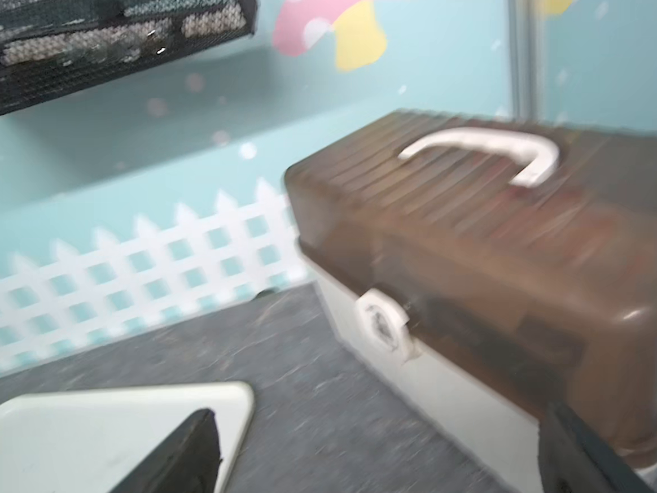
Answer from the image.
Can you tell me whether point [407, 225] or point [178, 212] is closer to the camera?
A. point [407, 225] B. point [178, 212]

A.

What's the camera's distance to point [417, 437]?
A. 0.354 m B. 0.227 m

A.

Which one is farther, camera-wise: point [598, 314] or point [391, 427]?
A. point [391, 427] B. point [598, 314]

A.

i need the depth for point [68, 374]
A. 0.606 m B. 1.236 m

A.

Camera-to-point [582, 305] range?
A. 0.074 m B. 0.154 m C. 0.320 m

B.

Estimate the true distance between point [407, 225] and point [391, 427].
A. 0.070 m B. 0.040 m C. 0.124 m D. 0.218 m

D.

